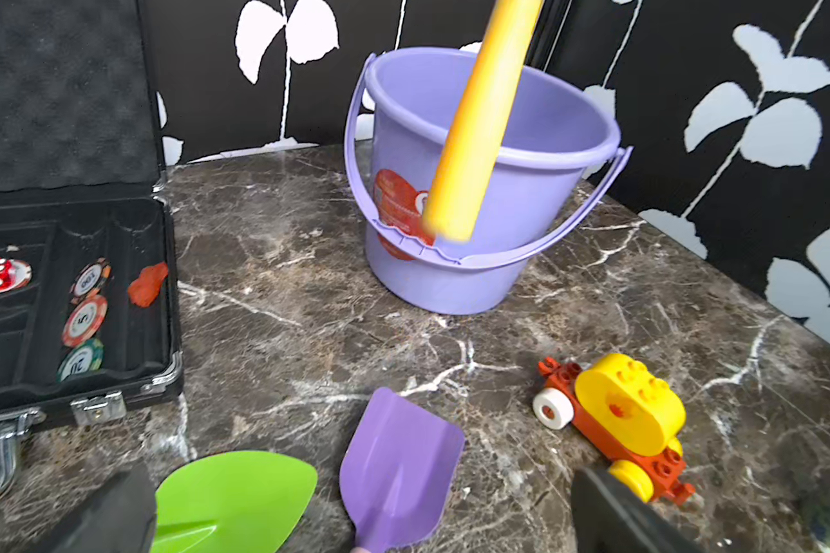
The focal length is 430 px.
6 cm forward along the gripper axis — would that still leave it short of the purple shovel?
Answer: Yes.
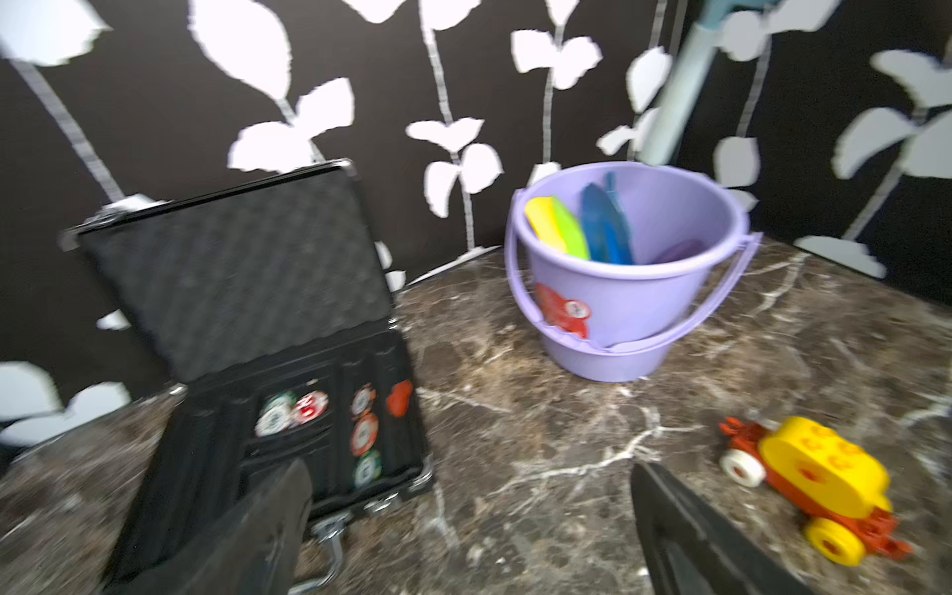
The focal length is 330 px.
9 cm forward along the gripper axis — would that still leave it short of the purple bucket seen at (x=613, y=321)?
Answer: Yes.
